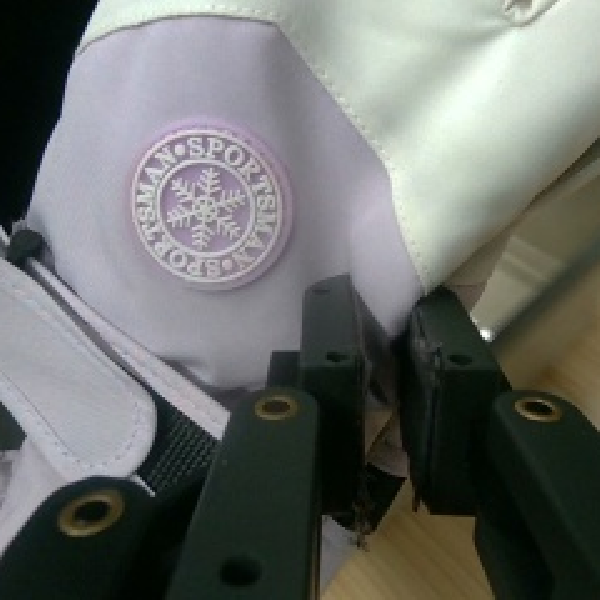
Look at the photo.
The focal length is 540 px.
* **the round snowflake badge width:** 2.8 centimetres
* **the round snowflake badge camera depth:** 9.5 centimetres
